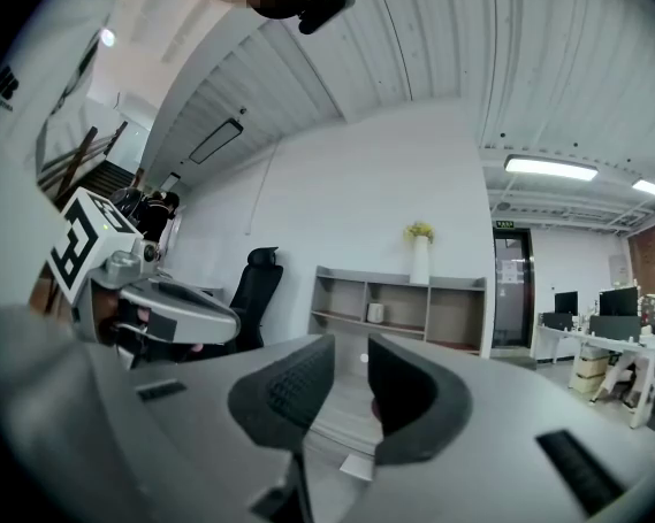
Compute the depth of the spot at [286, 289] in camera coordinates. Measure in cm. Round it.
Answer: 128
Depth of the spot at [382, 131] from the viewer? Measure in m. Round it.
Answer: 1.15
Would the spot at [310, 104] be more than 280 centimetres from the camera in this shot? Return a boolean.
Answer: false
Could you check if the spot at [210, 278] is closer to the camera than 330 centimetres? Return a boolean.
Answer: true
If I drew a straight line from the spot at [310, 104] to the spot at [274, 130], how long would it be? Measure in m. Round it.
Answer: 0.62
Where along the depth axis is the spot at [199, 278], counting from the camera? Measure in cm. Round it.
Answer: 209
